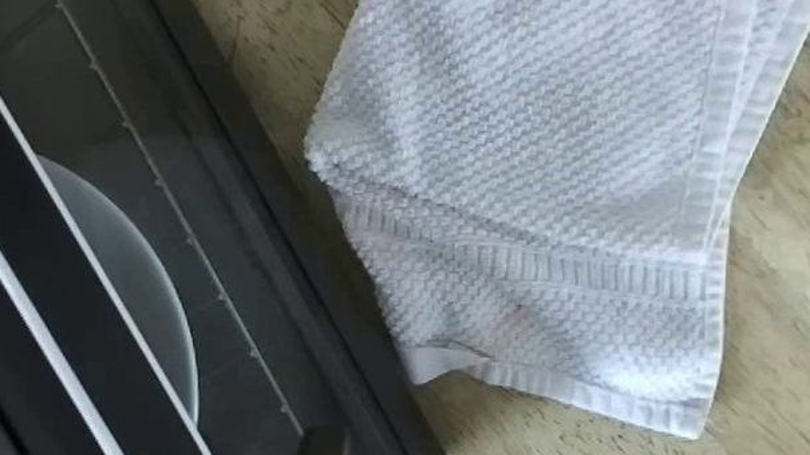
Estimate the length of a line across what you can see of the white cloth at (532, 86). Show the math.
Actual size ~ 16.4 cm
Edge pixels: (348, 28), (750, 155)
Size in pixels = sqrt((750 - 348)**2 + (155 - 28)**2) = 422 px
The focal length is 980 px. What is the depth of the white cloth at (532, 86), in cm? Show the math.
Distance = focal length * actual size / size in pixels = 980 * 16.4 / 422 = 38.1 cm
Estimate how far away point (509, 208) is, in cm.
38.7
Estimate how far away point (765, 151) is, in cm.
37.8
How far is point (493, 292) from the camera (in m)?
0.413
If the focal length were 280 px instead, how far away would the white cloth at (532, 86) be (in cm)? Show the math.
Distance = focal length * actual size / size in pixels = 280 * 16.4 / 422 = 10.9 cm
